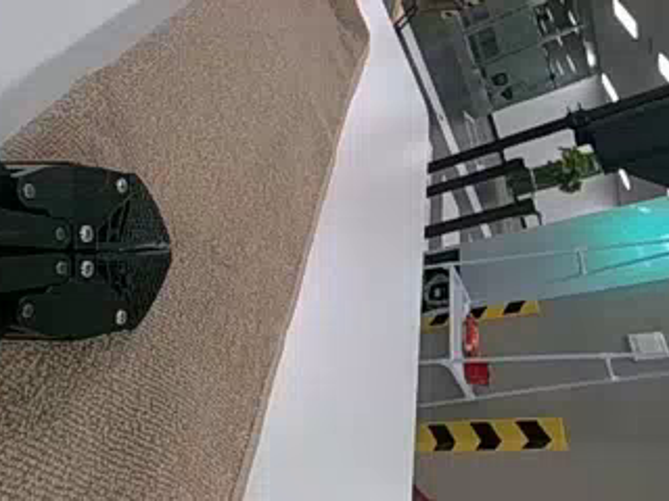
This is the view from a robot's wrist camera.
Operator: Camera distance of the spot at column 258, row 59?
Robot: From the lens, the spot at column 258, row 59 is about 34 cm away.
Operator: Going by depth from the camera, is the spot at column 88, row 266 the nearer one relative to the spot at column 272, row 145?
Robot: Yes
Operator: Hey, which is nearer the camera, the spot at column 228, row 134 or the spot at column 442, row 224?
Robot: Out of the spot at column 228, row 134 and the spot at column 442, row 224, closest to the camera is the spot at column 228, row 134.
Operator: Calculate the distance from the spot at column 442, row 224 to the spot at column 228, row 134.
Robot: The spot at column 228, row 134 lies at a distance from the spot at column 442, row 224 of about 205 cm.
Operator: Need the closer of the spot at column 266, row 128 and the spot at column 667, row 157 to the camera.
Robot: The nearer to the camera, of the spot at column 266, row 128 and the spot at column 667, row 157, is the spot at column 266, row 128.
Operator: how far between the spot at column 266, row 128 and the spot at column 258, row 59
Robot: The real-world distance between the spot at column 266, row 128 and the spot at column 258, row 59 is approximately 6 cm.
